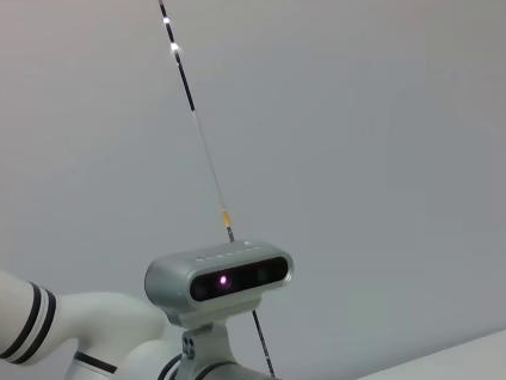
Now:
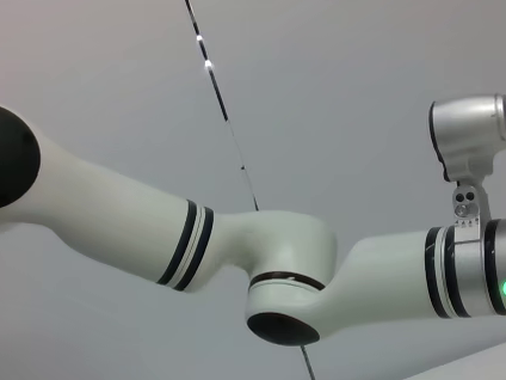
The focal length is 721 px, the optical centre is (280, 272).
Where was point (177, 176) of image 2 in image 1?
[140, 165]
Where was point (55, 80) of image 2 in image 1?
[18, 63]
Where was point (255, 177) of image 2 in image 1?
[220, 169]
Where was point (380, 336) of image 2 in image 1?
[339, 331]
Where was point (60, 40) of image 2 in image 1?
[23, 22]
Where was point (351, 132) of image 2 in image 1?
[317, 127]
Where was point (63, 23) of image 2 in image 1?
[28, 5]
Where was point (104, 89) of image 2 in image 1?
[68, 74]
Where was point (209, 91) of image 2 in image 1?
[175, 81]
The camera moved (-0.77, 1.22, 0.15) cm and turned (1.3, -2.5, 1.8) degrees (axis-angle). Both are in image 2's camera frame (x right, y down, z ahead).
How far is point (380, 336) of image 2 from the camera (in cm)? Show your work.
Same point in image 1: (339, 331)
Lens distortion: small
Without the rotation = (339, 331) rotated by (-1.3, 2.5, -1.8) degrees = (373, 345)
Parallax in y = 345 - 336 = 9 px, too small to triangulate
Depth by eye ≈ 86.9 cm
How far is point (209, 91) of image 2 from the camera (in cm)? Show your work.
Same point in image 1: (175, 81)
Lens distortion: small
Without the rotation = (175, 81) rotated by (-1.3, 2.5, -1.8) degrees = (202, 102)
Parallax in y = 102 - 91 = 11 px
Pixels from centre = 102 - 272 = -170 px
Depth = (focal length × move down - pixels from centre × move ahead) / parallax = (721 × 1.22 - (-170) × 0.15) / 11 = (879.62 - (-25.5)) / 11 = 905.12 / 11 = 82.3 cm
